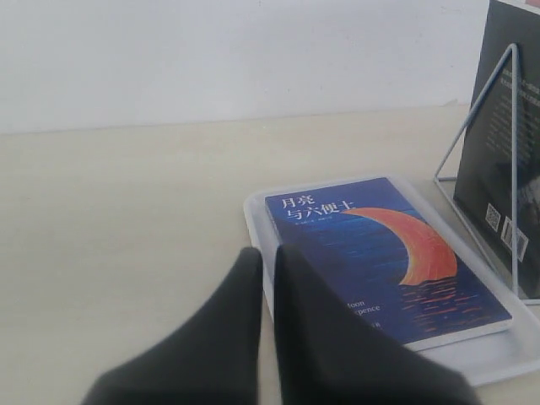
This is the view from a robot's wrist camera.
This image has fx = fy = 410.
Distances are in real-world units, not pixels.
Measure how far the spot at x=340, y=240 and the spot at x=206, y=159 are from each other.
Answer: 25.6 centimeters.
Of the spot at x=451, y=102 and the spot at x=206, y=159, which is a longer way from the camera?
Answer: The spot at x=451, y=102.
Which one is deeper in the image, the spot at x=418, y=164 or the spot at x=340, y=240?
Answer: The spot at x=418, y=164.
